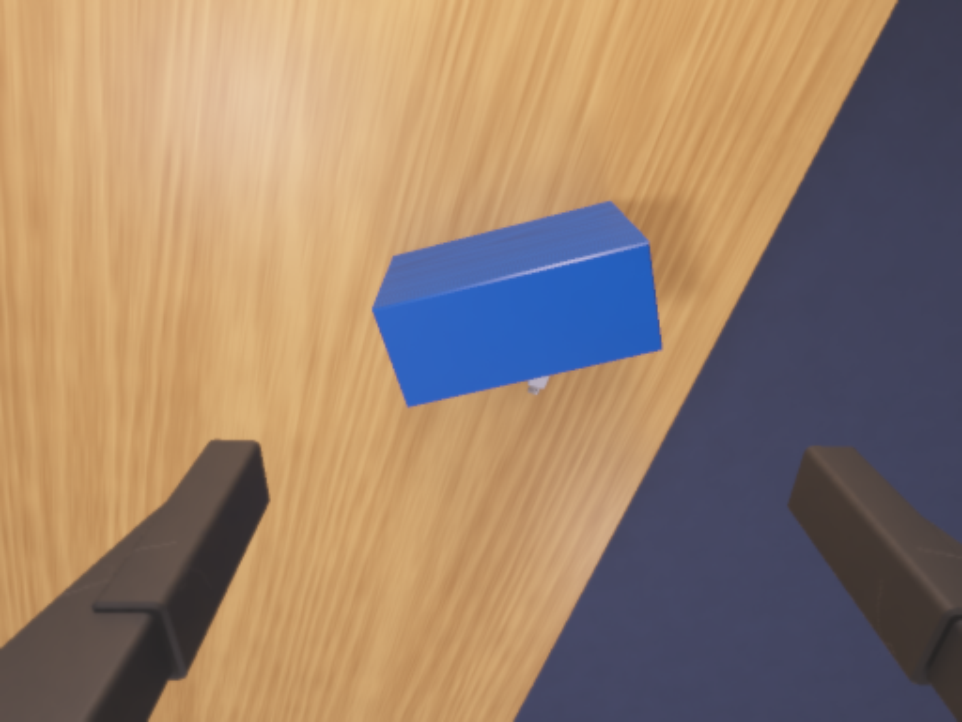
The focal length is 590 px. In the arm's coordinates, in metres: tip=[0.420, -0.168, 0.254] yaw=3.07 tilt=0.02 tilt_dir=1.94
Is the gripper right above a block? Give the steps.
Block: at (519, 303)
Where the gripper would land: (489, 175)
Offset right in the picture ~ 0.013 m
Offset up in the picture ~ -0.045 m
Picture right, in the arm's axes = (cos(yaw), sin(yaw)) = (cos(3.07), sin(3.07)) = (-0.997, 0.072)
Picture up, in the arm's axes = (-sin(yaw), cos(yaw)) = (-0.072, -0.997)
Move = offset right * picture right + offset up * picture up = 0.013 * (-0.997, 0.072) + (-0.045) * (-0.072, -0.997) = (-0.010, 0.046) m
Goal = tip + move = (0.420, -0.168) + (-0.010, 0.046) = (0.410, -0.122) m
Length of the move = sqrt((-0.010)**2 + 0.046**2) = 0.047 m
Lined up (within 0.02 m)? 0.047 >= 0.02, so no
